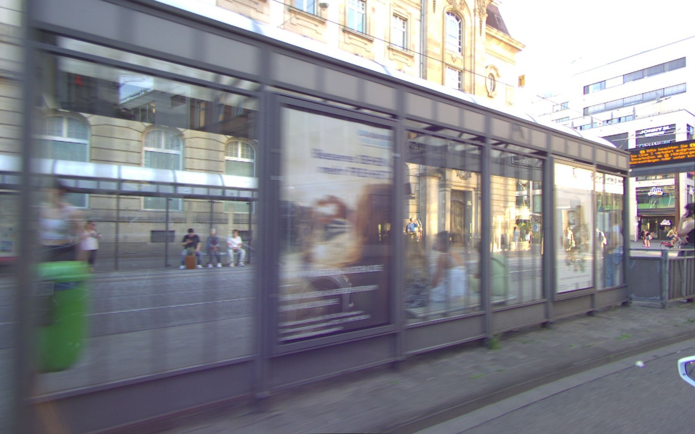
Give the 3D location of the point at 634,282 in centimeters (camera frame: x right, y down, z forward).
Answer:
(489, 104, 613)

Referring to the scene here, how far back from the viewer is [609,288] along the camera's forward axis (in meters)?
5.78

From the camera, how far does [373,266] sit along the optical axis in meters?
3.09

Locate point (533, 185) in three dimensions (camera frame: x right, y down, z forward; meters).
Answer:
(2.39, -0.43, 4.66)

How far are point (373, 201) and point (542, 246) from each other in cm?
281

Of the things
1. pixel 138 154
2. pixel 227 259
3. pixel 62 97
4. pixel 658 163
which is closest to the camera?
pixel 62 97

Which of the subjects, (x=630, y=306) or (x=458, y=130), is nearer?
(x=458, y=130)

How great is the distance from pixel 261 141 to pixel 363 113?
97 centimetres

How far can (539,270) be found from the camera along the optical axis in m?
4.75

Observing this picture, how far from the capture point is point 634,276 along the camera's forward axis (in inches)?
241

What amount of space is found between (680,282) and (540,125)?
4.56 m

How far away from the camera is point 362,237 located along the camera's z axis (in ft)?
10.3

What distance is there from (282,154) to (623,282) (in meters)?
6.44

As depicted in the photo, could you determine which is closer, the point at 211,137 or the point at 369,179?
the point at 211,137

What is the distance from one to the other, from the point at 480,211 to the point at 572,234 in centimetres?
219

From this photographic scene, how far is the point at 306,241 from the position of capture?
280cm

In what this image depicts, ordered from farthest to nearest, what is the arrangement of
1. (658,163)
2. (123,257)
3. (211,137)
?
(123,257)
(658,163)
(211,137)

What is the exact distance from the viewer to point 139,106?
352 cm

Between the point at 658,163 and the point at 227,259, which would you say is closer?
the point at 658,163

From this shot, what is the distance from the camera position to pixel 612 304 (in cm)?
607

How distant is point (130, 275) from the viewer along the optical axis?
9.15m

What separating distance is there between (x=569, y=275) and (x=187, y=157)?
15285mm

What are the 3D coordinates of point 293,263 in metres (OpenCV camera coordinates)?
(-0.44, 0.32, 2.73)
